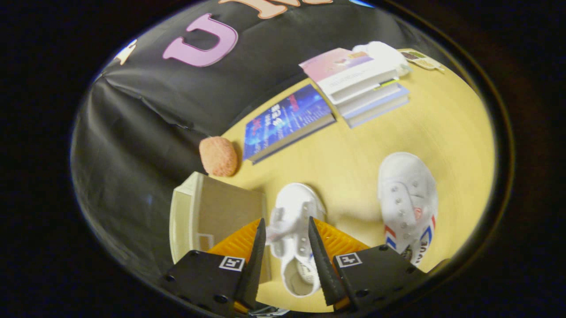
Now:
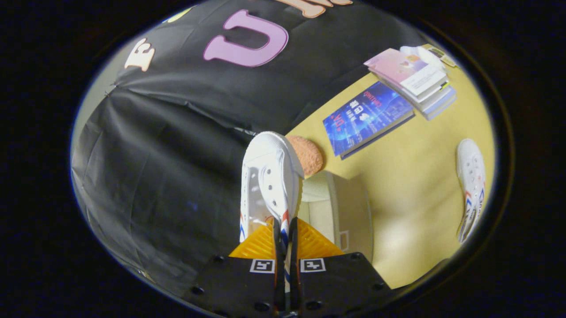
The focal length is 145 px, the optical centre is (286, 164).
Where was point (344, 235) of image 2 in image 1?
[206, 238]
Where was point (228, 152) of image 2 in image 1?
[167, 147]
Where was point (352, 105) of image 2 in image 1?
[273, 109]
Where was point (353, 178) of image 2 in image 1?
[256, 186]
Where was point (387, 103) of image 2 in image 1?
[305, 107]
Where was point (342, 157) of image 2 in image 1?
[253, 162]
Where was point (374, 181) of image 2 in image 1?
[271, 191]
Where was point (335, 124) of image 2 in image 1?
[253, 128]
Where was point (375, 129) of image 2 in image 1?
[281, 135]
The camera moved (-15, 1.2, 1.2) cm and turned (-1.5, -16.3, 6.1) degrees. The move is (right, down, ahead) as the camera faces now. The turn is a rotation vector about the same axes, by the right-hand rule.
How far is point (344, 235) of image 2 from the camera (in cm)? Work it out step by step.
Match in image 1: (206, 238)
Lens distortion: too large to triangulate
Estimated depth ≈ 19.2 cm
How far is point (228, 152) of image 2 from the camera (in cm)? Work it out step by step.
Match in image 1: (167, 147)
Lens distortion: too large to triangulate
Estimated depth ≈ 67.0 cm
